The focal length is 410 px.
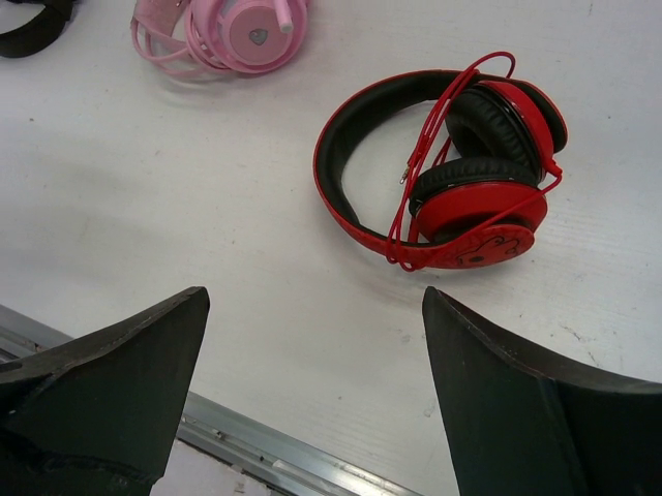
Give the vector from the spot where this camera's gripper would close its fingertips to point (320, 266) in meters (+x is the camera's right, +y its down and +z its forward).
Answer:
(-0.003, -0.006, 0.201)

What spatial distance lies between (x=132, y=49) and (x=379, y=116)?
33.5cm

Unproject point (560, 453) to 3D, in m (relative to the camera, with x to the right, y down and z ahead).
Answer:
(0.036, 0.031, 0.063)

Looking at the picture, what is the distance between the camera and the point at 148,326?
0.340 ft

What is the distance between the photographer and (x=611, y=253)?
299mm

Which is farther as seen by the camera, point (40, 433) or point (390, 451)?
point (390, 451)

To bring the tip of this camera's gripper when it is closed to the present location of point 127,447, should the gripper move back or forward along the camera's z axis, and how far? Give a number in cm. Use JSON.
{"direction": "back", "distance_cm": 5.7}

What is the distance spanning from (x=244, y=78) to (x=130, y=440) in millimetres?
413

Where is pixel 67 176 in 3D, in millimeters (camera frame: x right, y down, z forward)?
(-297, -88, 451)

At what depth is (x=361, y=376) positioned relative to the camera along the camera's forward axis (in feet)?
1.03

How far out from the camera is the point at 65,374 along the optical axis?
7.1cm

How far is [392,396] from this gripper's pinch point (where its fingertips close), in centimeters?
18.9

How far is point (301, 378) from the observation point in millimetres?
326

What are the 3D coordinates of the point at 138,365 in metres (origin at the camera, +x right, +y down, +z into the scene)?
(-0.047, 0.027, 0.097)

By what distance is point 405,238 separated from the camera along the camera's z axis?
0.34 m

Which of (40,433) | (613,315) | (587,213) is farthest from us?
(587,213)

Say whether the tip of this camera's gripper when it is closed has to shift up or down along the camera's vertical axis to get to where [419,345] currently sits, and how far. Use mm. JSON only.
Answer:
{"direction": "down", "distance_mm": 54}

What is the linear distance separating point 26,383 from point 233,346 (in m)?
0.29

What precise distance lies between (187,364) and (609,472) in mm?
114

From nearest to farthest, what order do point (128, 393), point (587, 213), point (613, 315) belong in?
point (128, 393) → point (613, 315) → point (587, 213)

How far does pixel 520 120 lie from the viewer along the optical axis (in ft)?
0.84

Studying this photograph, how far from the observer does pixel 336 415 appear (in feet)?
1.02

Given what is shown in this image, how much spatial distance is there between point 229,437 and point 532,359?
0.981ft

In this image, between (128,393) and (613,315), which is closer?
(128,393)

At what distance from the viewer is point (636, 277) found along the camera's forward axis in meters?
0.29

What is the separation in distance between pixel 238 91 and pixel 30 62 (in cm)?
32.0
